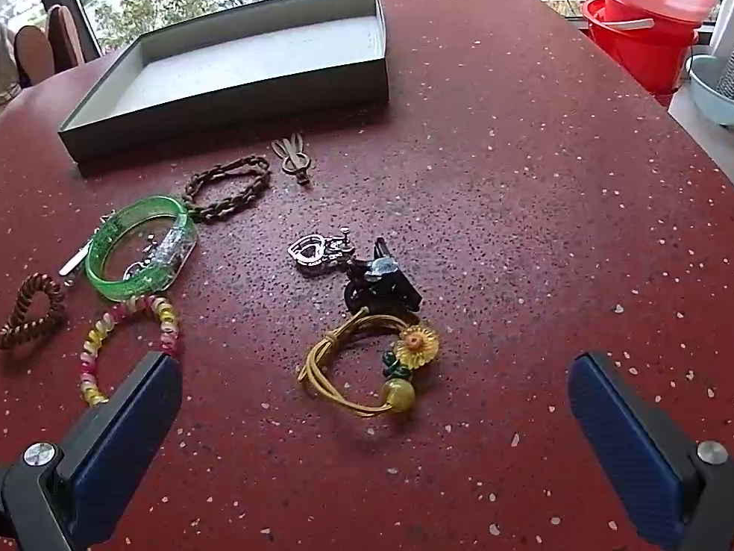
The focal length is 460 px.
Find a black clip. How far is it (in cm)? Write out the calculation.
Pixel: (379, 287)
Edge pixels: (355, 259), (392, 315)
Size in the image = √((392 - 355)² + (315 - 259)²) = 67 px
Real size ≈ 3.1 cm
Distance from the camera = focal length · real size / size in the image = 460 · 3.1 / 67 = 21.3 cm
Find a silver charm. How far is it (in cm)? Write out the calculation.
Pixel: (315, 253)
Edge pixels: (290, 261), (351, 243)
Size in the image = √((351 - 290)² + (261 - 243)²) = 64 px
Real size ≈ 3.3 cm
Distance from the camera = focal length · real size / size in the image = 460 · 3.3 / 64 = 23.7 cm
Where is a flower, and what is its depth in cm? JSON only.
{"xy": [375, 369], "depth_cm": 19.2}
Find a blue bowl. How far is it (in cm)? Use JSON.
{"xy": [729, 92], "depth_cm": 106.6}
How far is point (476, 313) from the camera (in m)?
0.20
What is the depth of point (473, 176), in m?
0.27
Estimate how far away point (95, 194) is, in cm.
31.6
